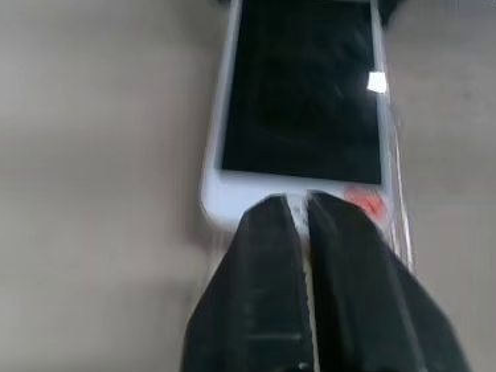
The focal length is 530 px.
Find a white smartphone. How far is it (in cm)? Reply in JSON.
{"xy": [299, 122], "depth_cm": 16.8}
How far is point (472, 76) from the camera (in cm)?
21.7
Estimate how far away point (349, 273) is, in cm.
7.0
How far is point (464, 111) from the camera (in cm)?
20.2
